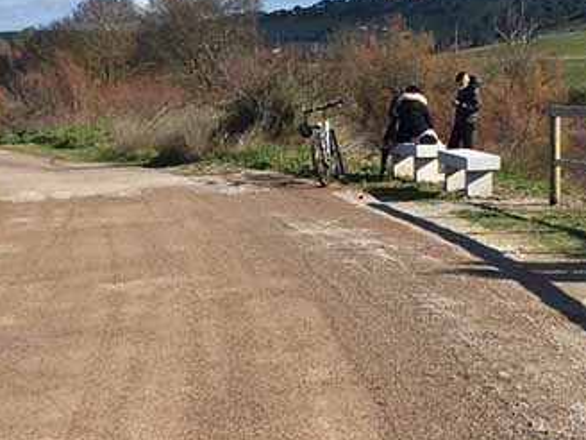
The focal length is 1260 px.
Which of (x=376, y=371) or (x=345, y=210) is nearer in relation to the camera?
(x=376, y=371)

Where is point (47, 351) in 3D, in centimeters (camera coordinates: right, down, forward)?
(-163, 87, 853)

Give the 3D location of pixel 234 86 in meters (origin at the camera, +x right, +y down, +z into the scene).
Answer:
(-1.33, -3.04, 28.70)

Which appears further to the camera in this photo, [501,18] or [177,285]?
[501,18]

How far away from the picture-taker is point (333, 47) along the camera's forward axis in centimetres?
3254

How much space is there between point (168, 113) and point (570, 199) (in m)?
17.2

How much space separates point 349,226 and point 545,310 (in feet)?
19.2

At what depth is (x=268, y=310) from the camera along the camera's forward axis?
9.49 meters

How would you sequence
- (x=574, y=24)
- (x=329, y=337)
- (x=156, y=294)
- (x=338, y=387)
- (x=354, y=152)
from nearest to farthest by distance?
(x=338, y=387) → (x=329, y=337) → (x=156, y=294) → (x=354, y=152) → (x=574, y=24)

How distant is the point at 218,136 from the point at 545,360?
67.8ft

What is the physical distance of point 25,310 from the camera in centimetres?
1025

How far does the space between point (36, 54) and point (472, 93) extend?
51.2 meters

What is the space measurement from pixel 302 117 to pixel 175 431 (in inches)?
840

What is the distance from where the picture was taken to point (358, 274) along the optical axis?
11016 mm

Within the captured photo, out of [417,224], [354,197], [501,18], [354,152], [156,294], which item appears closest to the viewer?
[156,294]

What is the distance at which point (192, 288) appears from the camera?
35.0 feet

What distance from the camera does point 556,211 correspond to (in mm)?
14783

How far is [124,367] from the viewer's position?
310 inches

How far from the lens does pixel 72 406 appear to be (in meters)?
6.99

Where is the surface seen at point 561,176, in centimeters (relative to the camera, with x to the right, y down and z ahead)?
(385, -63, 1807)

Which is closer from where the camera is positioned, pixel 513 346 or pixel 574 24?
pixel 513 346

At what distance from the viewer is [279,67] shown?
93.8ft

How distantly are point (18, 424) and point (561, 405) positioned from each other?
9.21 ft
